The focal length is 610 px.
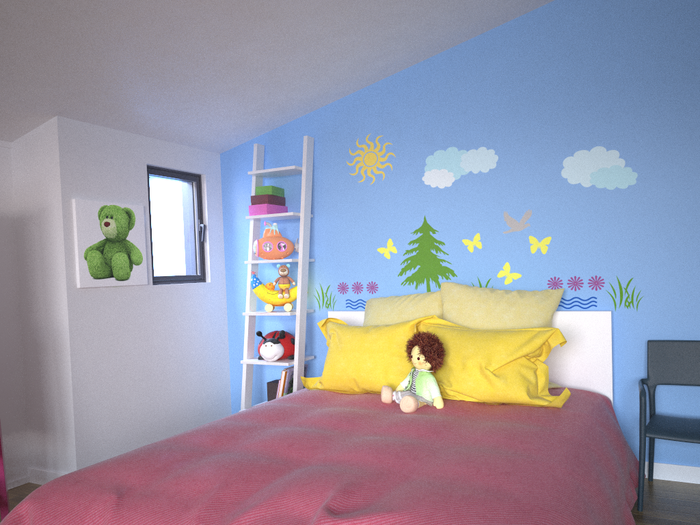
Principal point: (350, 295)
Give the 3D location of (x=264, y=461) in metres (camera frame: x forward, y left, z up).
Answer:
(1.87, 0.26, -0.51)

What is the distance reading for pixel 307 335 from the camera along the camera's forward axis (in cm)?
376

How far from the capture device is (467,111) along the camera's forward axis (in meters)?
3.22

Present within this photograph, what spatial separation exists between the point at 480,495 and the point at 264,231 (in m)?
2.38

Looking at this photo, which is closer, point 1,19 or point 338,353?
point 1,19

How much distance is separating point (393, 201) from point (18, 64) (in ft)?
6.28

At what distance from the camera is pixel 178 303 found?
3.64 metres

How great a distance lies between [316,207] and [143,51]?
1.40 meters

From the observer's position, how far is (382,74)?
3374 mm

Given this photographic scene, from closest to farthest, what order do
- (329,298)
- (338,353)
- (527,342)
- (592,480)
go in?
(592,480) < (527,342) < (338,353) < (329,298)

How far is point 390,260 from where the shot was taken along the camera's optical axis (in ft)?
11.4

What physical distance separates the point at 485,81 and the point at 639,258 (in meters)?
1.19

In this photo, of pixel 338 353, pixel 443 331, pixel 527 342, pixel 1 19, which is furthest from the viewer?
pixel 338 353

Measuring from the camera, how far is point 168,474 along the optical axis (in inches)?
72.1

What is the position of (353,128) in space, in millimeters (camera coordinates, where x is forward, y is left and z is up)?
(3537, -18, 980)

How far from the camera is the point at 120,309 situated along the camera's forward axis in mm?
3253

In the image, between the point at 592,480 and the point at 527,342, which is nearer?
the point at 592,480

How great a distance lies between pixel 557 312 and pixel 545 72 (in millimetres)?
1201

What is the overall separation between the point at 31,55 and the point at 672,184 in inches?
111

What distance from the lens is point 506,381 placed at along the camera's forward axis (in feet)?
8.12

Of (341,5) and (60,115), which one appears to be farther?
(60,115)

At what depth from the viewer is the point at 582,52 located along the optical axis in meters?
2.94

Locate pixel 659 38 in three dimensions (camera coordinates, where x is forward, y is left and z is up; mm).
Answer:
(2790, -1426, 1185)
